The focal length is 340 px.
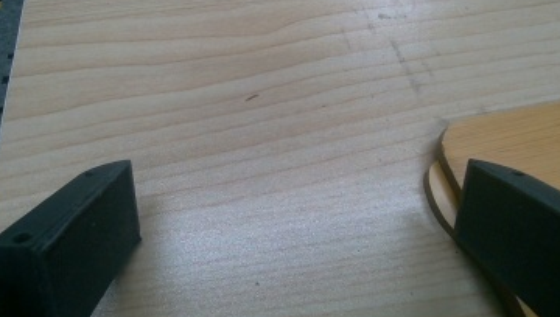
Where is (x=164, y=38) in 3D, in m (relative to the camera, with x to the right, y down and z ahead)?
(-0.047, -0.048, 0.132)

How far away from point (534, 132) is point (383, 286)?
2.93 inches

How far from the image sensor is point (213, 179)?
107 millimetres

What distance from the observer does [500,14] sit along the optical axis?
6.02 inches

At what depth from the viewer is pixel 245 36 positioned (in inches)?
5.35

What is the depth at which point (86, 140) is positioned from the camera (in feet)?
0.358

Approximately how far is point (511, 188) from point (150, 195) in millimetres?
94

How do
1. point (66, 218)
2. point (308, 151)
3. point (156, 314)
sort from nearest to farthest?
point (66, 218) → point (156, 314) → point (308, 151)

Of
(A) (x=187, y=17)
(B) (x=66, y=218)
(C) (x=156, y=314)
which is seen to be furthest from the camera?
(A) (x=187, y=17)

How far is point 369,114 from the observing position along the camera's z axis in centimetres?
12.3

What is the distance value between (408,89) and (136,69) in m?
0.103

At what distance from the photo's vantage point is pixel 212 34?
135mm

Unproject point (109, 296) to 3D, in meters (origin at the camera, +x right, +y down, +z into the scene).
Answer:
(-0.046, 0.037, 0.089)

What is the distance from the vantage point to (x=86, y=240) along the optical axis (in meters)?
0.064

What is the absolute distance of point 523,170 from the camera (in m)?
0.109

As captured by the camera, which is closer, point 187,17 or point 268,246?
point 268,246

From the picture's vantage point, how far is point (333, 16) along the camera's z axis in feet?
0.475

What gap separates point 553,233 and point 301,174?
0.063 meters

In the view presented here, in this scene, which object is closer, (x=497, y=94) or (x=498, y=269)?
(x=498, y=269)

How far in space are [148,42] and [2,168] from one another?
6.8cm

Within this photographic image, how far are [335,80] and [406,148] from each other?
36 mm

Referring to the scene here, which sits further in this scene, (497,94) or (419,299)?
(497,94)

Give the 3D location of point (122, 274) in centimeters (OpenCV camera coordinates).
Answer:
(-4.4, 3.2, 9.2)
